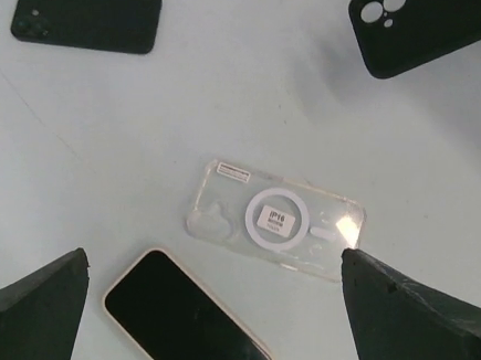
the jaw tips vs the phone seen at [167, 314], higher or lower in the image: Higher
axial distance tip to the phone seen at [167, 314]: 3.2 inches
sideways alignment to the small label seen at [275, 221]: Right 2.1 inches
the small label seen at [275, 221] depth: 15.1 inches
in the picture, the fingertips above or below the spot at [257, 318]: Above
